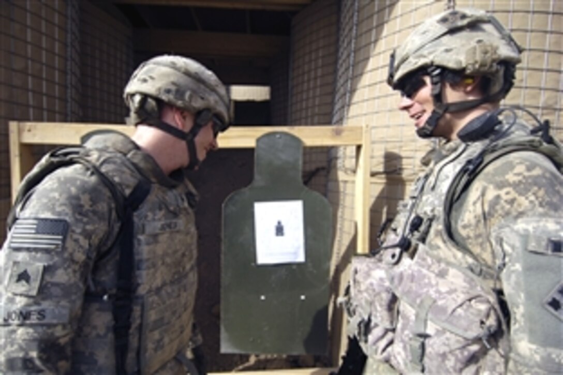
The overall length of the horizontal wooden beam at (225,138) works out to 4.4ft.
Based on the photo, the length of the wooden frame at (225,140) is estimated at 4.6ft.
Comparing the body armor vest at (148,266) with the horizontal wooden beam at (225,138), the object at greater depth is the horizontal wooden beam.
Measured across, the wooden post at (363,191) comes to 0.2ft.
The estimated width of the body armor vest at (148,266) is 1.6ft.
